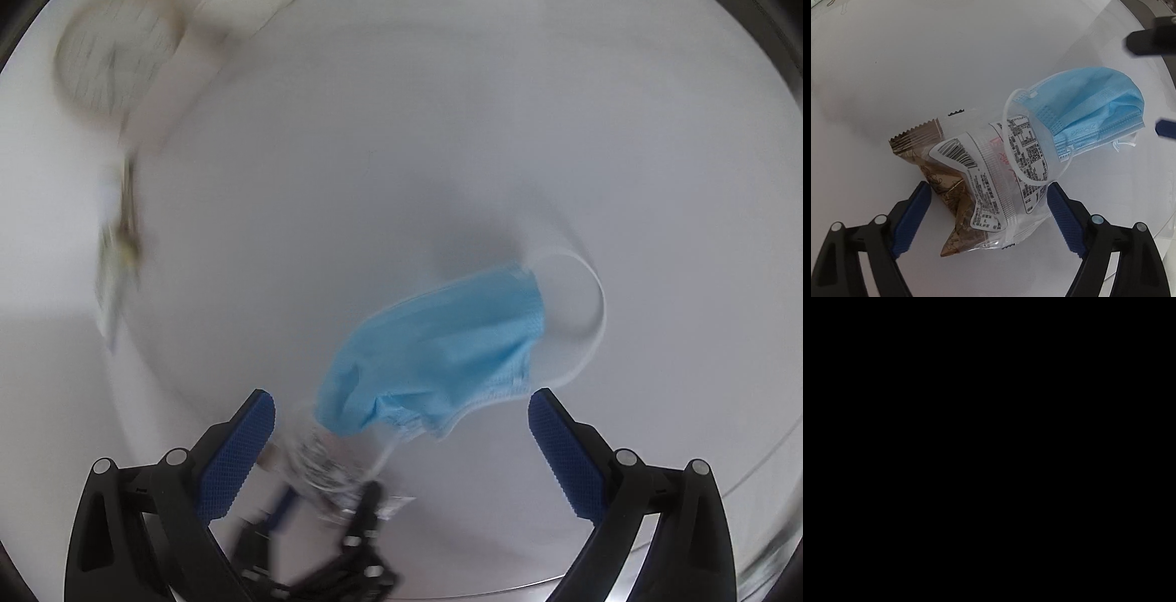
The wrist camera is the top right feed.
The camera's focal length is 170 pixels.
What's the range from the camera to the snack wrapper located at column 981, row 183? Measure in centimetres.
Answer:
10.4 centimetres
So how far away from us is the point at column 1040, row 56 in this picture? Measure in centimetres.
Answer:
17.8 centimetres
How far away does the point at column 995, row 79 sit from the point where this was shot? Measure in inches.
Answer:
6.3 inches
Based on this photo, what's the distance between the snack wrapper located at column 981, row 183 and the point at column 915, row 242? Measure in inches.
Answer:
3.5 inches
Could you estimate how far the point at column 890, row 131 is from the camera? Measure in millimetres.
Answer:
135 millimetres
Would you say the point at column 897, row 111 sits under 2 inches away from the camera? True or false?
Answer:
false
